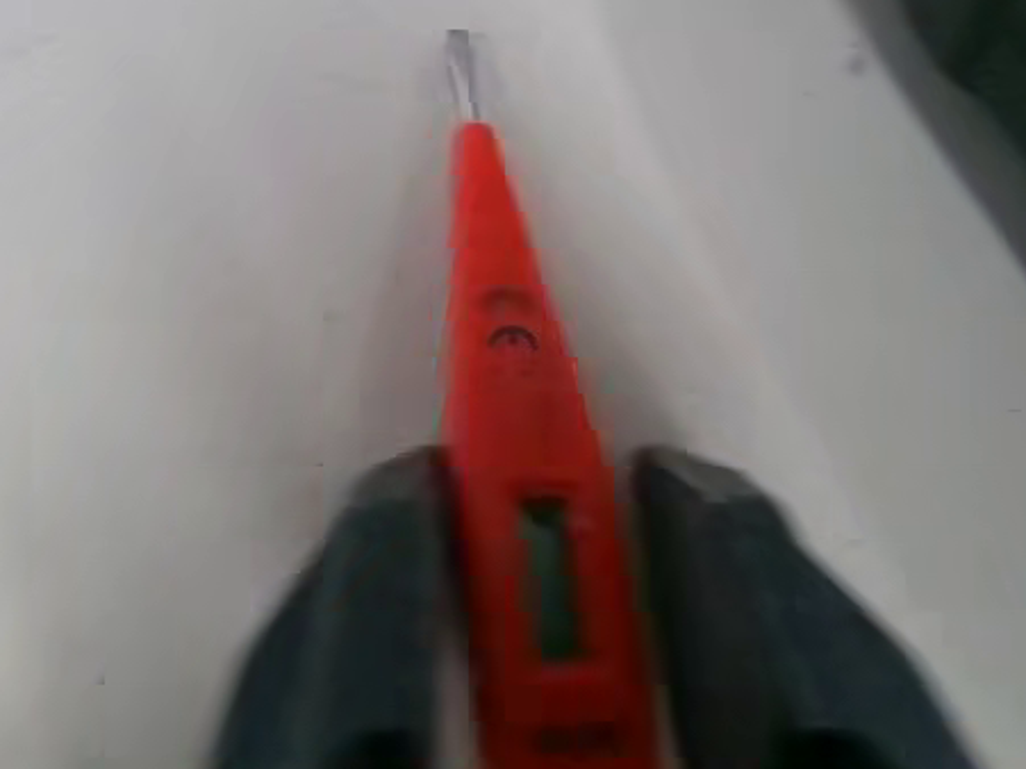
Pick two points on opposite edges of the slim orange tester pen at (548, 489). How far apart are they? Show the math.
Physical size ≈ 1.5 cm
Opposite edges: (455, 500), (613, 483)
Apparent size = √((613 - 455)² + (500 - 483)²) = 159 px
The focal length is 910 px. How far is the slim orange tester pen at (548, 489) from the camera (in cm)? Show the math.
Distance from the camera = focal length × physical size / apparent size = 910 × 1.5 / 159 = 8.6 cm
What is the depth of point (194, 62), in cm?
11.5
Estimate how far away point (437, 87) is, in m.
0.11
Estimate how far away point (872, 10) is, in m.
0.12
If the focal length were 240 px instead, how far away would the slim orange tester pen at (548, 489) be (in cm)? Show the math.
Distance from the camera = focal length × physical size / apparent size = 240 × 1.5 / 159 = 2.3 cm
